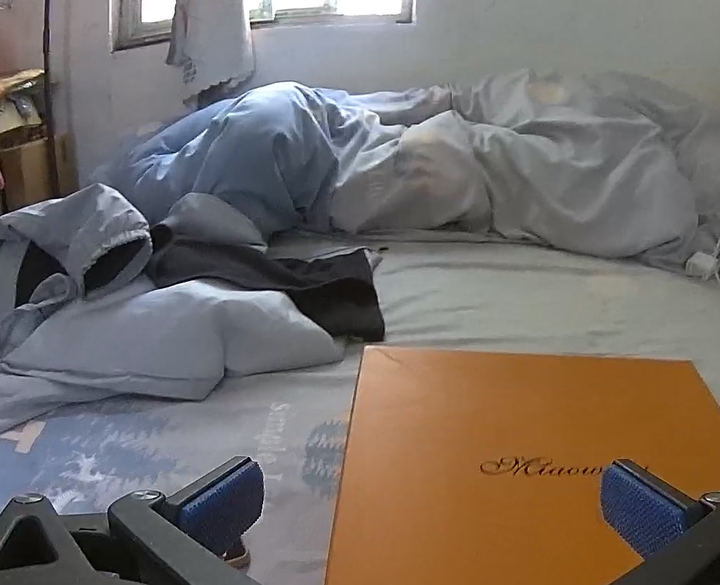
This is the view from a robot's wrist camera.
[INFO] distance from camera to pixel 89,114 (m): 1.50
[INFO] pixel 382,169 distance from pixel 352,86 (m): 0.55
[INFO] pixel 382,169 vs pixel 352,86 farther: pixel 352,86
